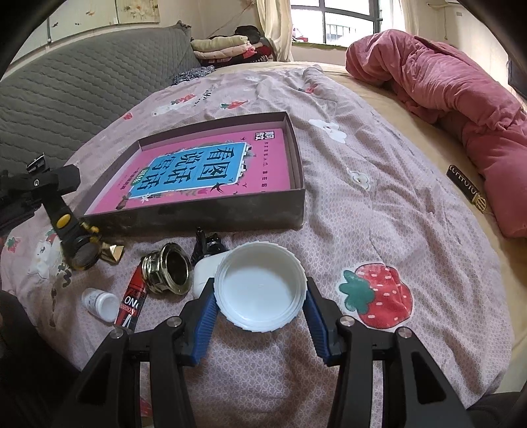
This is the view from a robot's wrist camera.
If the robot picked up the white round lid at [260, 290], it would carry it to the brass fitting at [168, 273] by moving it to the left in the frame.
toward the white case at [208, 267], the camera-relative depth direction for the white round lid at [260, 290]: farther
Since the red tube at [132, 300] won't move, the white round lid at [260, 290] must go to the left in the image to meet it.
The shallow dark box at [204, 214] is the target; the vertical direction the red tube at [132, 300] needs to travel in the image is up.
Since the white round lid at [260, 290] won't move, the small white bottle at [100, 303] must go to the right in the image to meet it.
Relative to the shallow dark box at [204, 214], the white round lid at [260, 290] in camera depth is closer.
Taking the white case at [208, 267] as reference, the small white bottle at [100, 303] appears on the left side in the photo.
